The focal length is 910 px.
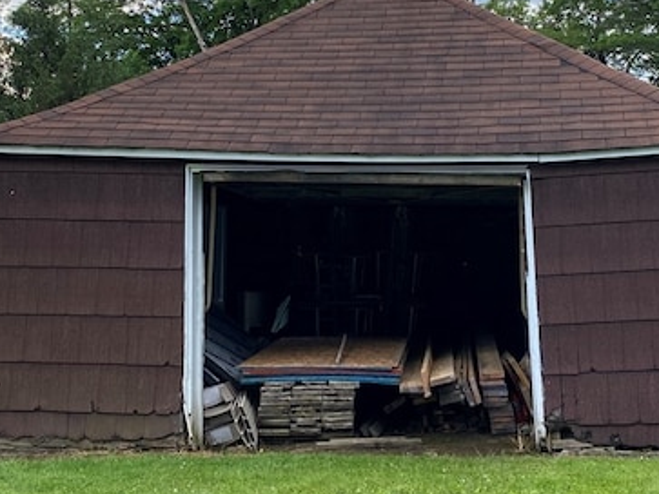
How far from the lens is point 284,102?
842 centimetres

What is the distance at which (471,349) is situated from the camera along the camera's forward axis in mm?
9788

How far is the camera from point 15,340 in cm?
803

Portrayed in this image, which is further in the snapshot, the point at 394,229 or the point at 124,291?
the point at 394,229

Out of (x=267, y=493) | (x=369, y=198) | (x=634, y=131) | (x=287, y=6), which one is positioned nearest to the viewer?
(x=267, y=493)

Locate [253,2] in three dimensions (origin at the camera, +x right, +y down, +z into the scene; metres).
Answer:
(-2.75, -8.85, 32.88)

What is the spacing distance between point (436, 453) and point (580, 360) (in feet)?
4.62

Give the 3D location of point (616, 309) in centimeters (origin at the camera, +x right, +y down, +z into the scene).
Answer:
(236, 52, 735)

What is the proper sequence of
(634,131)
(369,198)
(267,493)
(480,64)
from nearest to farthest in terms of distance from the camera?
(267,493)
(634,131)
(480,64)
(369,198)

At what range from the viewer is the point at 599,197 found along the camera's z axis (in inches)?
291

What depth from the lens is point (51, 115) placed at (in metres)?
8.32

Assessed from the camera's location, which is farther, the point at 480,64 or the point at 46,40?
the point at 46,40

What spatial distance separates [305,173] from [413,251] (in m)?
4.71

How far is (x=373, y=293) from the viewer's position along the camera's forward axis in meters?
12.0

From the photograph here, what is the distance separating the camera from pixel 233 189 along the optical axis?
33.6 ft

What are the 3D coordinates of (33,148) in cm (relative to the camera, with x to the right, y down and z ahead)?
(-249, -84, 788)

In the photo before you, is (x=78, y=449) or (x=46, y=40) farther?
(x=46, y=40)

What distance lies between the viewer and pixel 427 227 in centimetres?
1265

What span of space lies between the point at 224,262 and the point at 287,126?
10.9 feet

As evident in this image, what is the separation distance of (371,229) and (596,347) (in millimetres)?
5209

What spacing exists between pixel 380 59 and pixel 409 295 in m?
4.14

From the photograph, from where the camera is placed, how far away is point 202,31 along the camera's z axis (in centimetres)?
3613

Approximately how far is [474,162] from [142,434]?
3.59m
